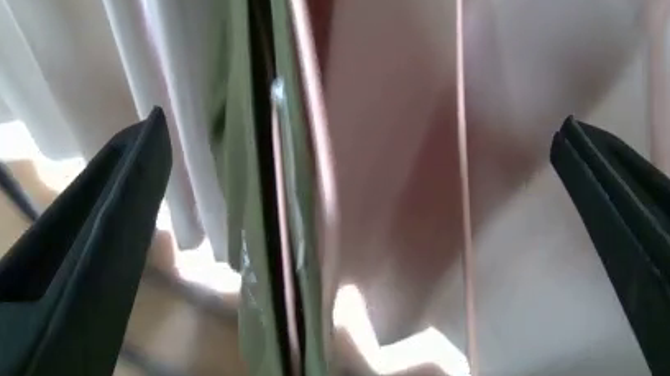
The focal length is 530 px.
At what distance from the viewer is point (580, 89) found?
0.435m

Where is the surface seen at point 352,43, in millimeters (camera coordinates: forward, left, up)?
(477, -16, 132)

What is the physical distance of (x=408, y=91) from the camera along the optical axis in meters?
0.508

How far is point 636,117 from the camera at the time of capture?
43.8 cm

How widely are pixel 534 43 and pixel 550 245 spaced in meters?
0.304

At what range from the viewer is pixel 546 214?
59.3cm

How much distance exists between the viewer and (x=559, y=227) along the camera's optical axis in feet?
1.971

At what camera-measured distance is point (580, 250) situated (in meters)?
0.622

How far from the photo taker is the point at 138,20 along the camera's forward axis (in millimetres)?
544

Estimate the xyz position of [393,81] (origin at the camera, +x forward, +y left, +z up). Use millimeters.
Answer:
(504, -56, 102)

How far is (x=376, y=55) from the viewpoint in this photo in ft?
1.583

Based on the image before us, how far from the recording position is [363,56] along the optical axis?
48.7 cm

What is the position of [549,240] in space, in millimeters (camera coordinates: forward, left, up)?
(629, -251, -61)
